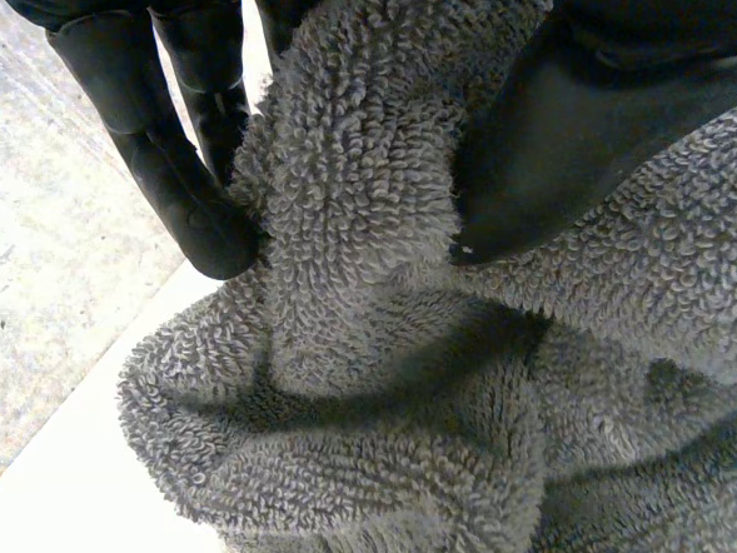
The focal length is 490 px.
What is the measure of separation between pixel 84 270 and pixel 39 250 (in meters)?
0.047

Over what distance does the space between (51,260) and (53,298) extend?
4.0cm

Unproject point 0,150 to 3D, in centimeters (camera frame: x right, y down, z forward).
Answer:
(-36.2, -12.4, 47.6)

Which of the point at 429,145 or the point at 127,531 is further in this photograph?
the point at 127,531

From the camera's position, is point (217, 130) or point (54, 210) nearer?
point (217, 130)

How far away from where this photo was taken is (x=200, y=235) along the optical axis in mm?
108

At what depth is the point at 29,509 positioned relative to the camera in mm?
425

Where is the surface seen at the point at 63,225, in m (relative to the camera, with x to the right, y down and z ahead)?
(-0.324, -0.054, 0.516)

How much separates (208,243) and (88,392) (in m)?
0.497

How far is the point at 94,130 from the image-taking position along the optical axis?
527 millimetres

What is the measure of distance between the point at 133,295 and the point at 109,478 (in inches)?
9.18

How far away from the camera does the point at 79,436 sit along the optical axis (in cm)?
46.1

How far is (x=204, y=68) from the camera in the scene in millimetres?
131

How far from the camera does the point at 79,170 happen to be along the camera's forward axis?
521 millimetres

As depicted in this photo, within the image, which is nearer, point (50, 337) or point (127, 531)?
point (127, 531)

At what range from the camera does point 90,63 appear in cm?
10.1

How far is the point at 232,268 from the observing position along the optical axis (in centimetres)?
11.1
